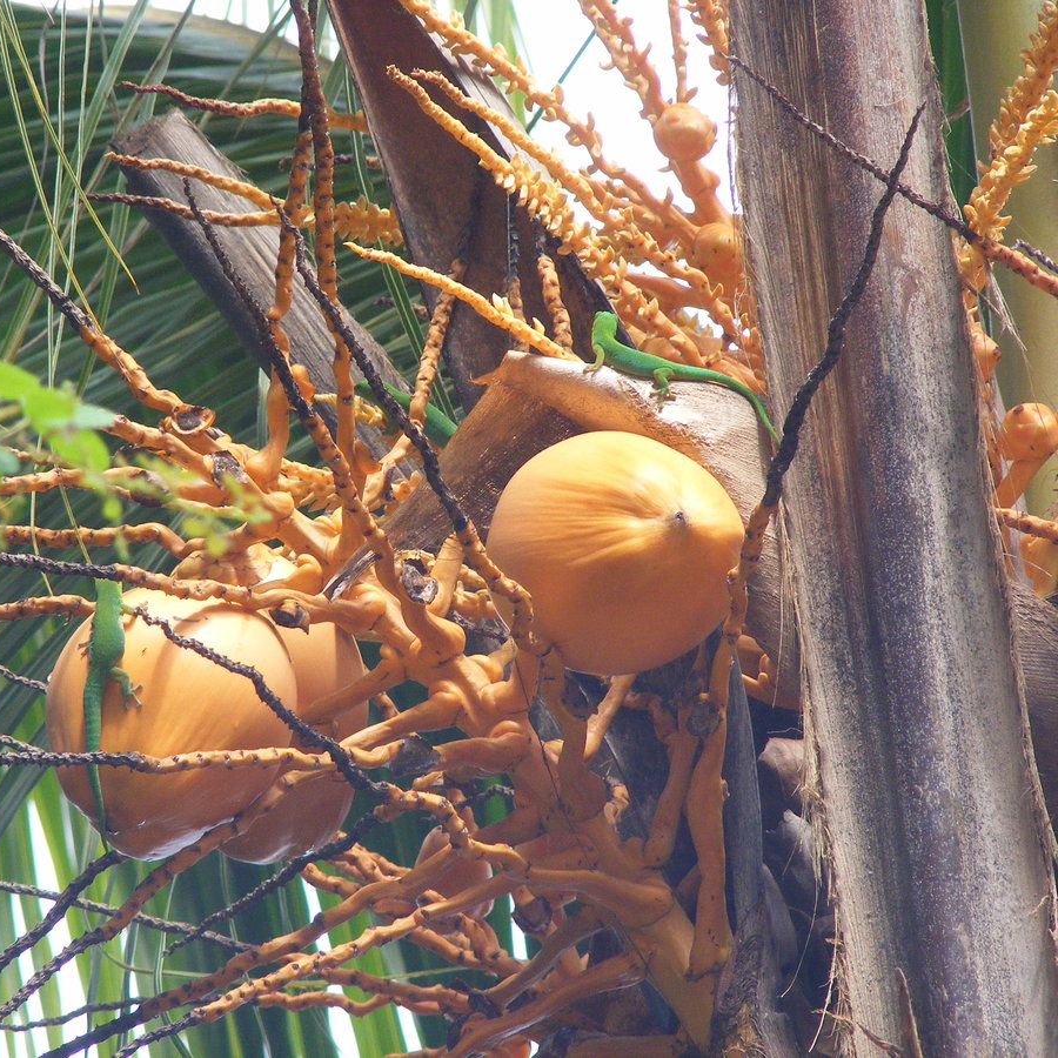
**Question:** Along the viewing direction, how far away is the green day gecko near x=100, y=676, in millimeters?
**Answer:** It's 1485 millimeters away.

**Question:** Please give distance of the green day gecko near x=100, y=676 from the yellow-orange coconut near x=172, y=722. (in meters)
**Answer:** About 0.064 meters.

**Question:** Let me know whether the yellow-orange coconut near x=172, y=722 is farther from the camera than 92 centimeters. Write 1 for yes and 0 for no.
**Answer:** 1

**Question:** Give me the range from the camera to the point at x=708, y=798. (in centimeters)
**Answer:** 153.9 centimeters from the camera.

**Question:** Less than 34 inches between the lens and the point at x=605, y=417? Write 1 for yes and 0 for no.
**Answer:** 0

